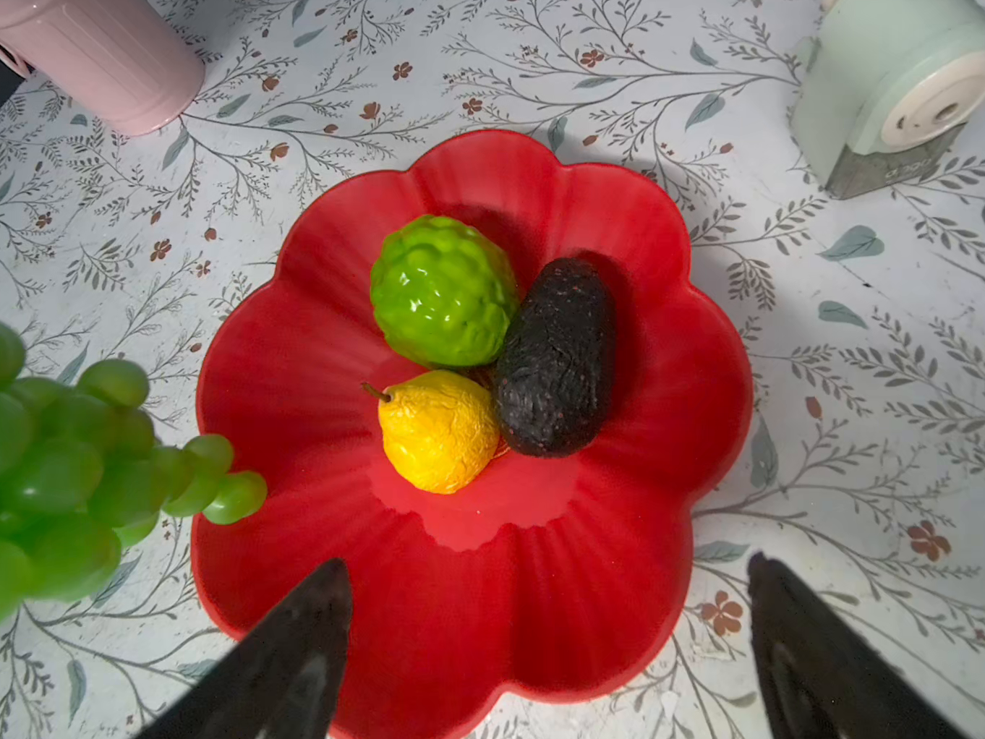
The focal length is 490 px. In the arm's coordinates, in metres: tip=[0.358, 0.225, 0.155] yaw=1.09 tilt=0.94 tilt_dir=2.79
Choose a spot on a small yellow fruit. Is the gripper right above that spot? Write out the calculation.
Small yellow fruit: pixel (440, 430)
Spot straight below the gripper: (597, 577)
Offset right in the image ~ -0.061 m
Offset up in the image ~ 0.053 m
Image right, in the arm's axes = (cos(yaw), sin(yaw)) = (cos(1.09), sin(1.09)) = (0.462, 0.887)
Image up, in the arm's axes = (-sin(yaw), cos(yaw)) = (-0.887, 0.462)
Move = offset right * image right + offset up * image up = -0.061 * (0.462, 0.887) + 0.053 * (-0.887, 0.462) = (-0.075, -0.030) m
Goal = tip + move = (0.358, 0.225) + (-0.075, -0.030) = (0.283, 0.195) m
Length of the move = sqrt((-0.075)**2 + (-0.030)**2) = 0.081 m
Lined up (within 0.02 m)? 0.081 >= 0.02, so no
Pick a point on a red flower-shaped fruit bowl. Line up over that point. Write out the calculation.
Red flower-shaped fruit bowl: pixel (522, 581)
Spot straight below the gripper: (597, 577)
Offset right in the image ~ -0.033 m
Offset up in the image ~ -0.001 m
Image right, in the arm's axes = (cos(yaw), sin(yaw)) = (cos(1.09), sin(1.09)) = (0.462, 0.887)
Image up, in the arm's axes = (-sin(yaw), cos(yaw)) = (-0.887, 0.462)
Move = offset right * image right + offset up * image up = -0.033 * (0.462, 0.887) + (-0.001) * (-0.887, 0.462) = (-0.014, -0.030) m
Goal = tip + move = (0.358, 0.225) + (-0.014, -0.030) = (0.344, 0.195) m
Length of the move = sqrt((-0.014)**2 + (-0.030)**2) = 0.033 m
Already lined up (within 0.02 m)? 0.033 >= 0.02, so no
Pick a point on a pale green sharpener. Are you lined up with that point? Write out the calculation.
Pale green sharpener: pixel (907, 53)
Spot straight below the gripper: (597, 577)
Offset right in the image ~ 0.140 m
Offset up in the image ~ 0.177 m
Image right, in the arm's axes = (cos(yaw), sin(yaw)) = (cos(1.09), sin(1.09)) = (0.462, 0.887)
Image up, in the arm's axes = (-sin(yaw), cos(yaw)) = (-0.887, 0.462)
Move = offset right * image right + offset up * image up = 0.140 * (0.462, 0.887) + 0.177 * (-0.887, 0.462) = (-0.092, 0.206) m
Goal = tip + move = (0.358, 0.225) + (-0.092, 0.206) = (0.266, 0.431) m
Length of the move = sqrt((-0.092)**2 + 0.206**2) = 0.226 m
Lined up (within 0.02 m)? 0.226 >= 0.02, so no
